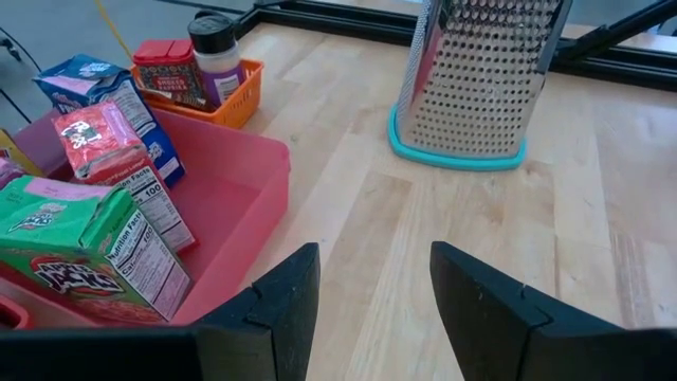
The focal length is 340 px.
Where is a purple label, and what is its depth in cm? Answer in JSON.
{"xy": [222, 83], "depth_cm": 37.6}
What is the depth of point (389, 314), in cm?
26.9
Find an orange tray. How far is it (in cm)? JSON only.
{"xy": [231, 115], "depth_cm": 38.1}
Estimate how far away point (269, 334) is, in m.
0.06
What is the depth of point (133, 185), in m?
0.23
